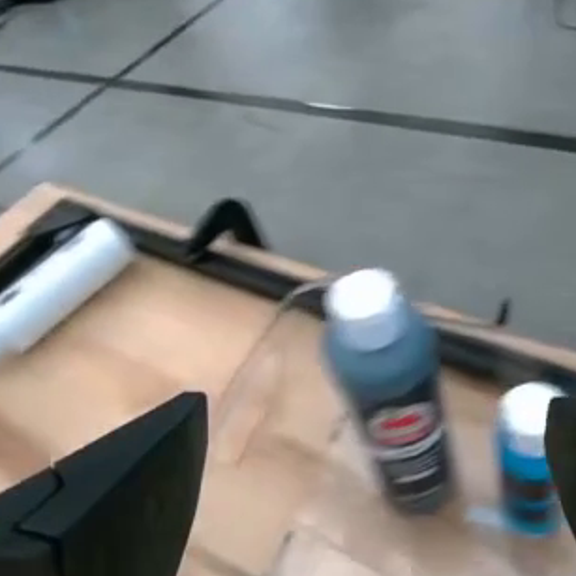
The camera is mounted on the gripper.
<question>If you faced the camera, which of your ears, right or left, would be nearer to the grey bottle located at column 391, row 398?</question>
<answer>Left</answer>
<question>Suppose a toss meant for the grey bottle located at column 391, row 398 hit the small blue bottle located at column 528, row 458 instead. Did it go wide to the left or right of the target, as seen by the camera?</question>
<answer>Right</answer>
<question>Which way does the small blue bottle located at column 528, row 458 travel if it's shoved outward, away from the photo's middle, right or left?</question>
<answer>Right</answer>
